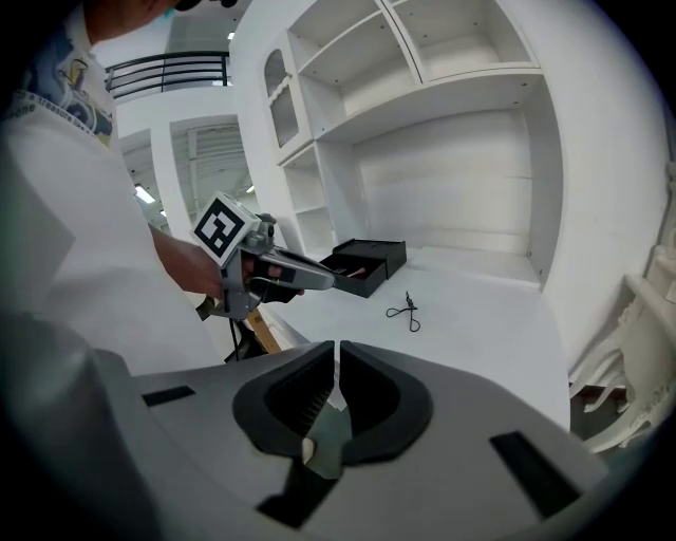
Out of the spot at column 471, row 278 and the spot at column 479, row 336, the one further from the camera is the spot at column 471, row 278.
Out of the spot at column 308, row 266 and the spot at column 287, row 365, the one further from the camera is the spot at column 308, row 266.
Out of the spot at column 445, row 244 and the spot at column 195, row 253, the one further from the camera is the spot at column 445, row 244.
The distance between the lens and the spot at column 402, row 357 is 8.0 centimeters.
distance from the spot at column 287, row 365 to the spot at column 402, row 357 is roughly 6.3 centimeters
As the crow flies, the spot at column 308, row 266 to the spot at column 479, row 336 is 32.4 centimeters.
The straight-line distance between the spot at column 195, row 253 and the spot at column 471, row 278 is 60.2 centimeters.
